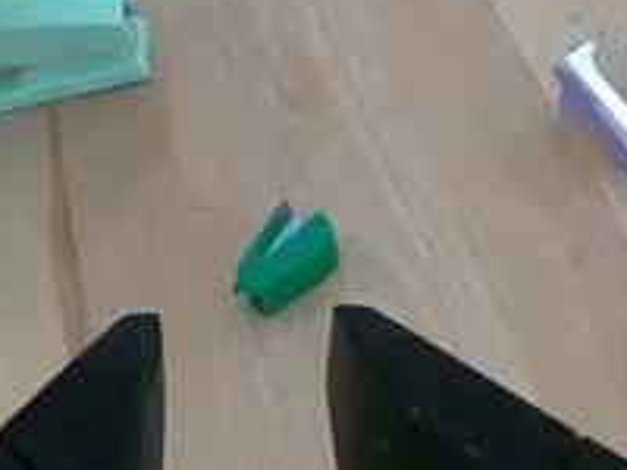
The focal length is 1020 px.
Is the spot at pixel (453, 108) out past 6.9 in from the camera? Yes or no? Yes.
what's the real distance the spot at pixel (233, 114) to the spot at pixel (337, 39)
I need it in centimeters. Just about 5.4 cm.
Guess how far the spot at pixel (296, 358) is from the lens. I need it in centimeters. It's about 34.9 cm away.
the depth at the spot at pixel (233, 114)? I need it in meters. About 0.415 m from the camera.
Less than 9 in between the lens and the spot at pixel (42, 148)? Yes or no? No.
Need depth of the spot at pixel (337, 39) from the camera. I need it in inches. That's 16.8 in.
